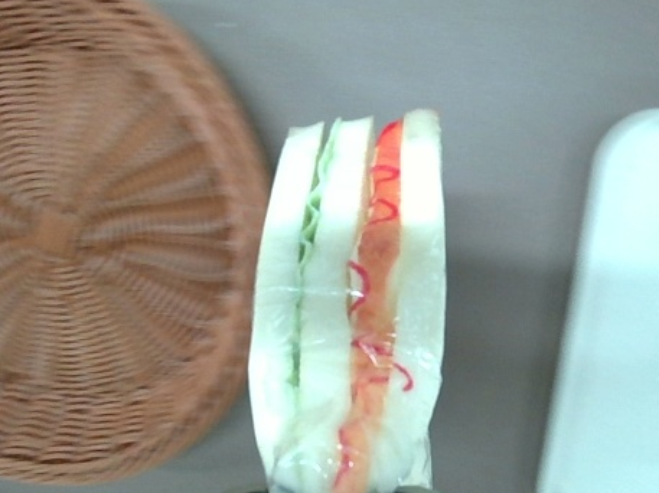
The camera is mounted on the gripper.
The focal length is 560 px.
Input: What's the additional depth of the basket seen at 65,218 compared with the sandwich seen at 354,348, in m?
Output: 0.226 m
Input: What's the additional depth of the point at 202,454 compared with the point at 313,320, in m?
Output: 0.243 m
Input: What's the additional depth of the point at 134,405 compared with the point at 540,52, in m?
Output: 0.051 m
